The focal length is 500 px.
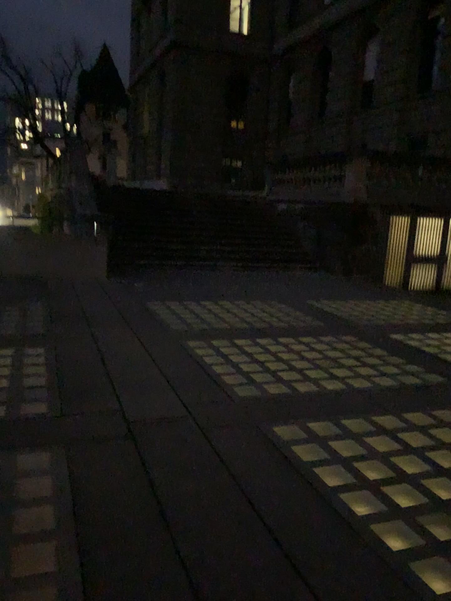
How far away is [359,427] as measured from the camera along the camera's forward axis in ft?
11.2

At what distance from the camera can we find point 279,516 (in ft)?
7.75

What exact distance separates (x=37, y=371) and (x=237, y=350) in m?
1.87

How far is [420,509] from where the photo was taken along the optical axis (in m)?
2.48

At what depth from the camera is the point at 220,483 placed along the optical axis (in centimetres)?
261

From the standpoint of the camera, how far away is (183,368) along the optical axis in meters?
4.37

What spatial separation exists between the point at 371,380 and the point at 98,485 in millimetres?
2640

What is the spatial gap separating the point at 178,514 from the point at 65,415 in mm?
1296

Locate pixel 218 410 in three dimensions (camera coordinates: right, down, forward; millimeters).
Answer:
(-44, 832, 3537)

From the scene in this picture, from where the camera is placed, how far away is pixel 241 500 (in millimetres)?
2471

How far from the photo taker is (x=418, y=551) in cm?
219

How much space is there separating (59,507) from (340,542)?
1.30 metres

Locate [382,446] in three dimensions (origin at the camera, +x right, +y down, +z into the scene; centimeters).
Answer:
(100, 96, 314)

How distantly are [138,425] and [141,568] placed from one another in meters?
1.29

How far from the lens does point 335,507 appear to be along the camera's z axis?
2469 millimetres

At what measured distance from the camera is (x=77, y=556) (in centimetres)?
201

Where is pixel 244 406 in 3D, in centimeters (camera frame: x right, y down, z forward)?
(14, 83, 365)
